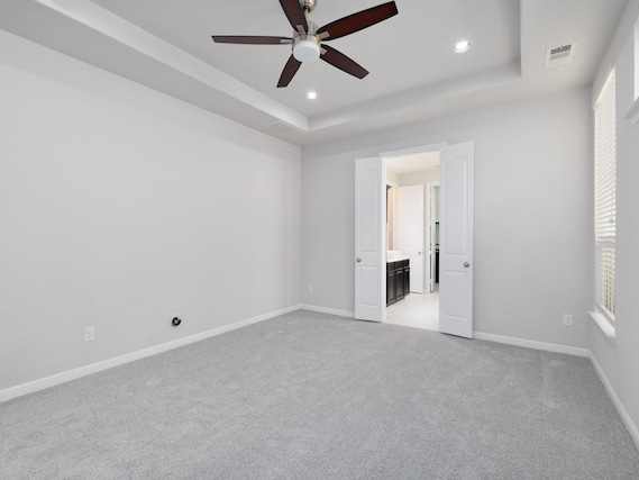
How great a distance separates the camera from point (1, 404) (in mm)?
2413

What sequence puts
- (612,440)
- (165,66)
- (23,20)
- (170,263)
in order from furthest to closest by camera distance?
1. (170,263)
2. (165,66)
3. (23,20)
4. (612,440)

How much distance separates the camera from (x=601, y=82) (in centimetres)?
291

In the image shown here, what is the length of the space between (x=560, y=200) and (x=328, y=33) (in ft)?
9.81

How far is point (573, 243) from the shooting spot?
3469mm

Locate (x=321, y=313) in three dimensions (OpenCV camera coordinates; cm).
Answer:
(3, 119, 530)

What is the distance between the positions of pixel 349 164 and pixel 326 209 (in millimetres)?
809

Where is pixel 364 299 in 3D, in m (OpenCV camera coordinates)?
(0.66, 0.88, 4.85)

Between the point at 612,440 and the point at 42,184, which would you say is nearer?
the point at 612,440

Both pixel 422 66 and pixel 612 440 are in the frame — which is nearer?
pixel 612 440

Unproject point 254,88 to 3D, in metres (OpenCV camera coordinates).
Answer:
(-0.78, -1.81, 3.87)

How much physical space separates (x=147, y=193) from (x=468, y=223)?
370cm

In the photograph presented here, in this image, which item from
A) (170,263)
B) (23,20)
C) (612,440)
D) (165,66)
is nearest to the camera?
(612,440)

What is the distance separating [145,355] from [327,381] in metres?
1.97

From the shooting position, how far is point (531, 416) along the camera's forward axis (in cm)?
225

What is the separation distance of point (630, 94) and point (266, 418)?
3.16 m

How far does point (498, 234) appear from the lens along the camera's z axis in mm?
3880

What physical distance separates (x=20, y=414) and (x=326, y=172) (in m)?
4.45

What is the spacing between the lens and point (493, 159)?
12.8ft

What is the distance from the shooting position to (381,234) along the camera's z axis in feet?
15.5

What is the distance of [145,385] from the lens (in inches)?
107

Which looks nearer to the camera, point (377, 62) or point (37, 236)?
point (37, 236)

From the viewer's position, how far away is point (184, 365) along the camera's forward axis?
10.3ft
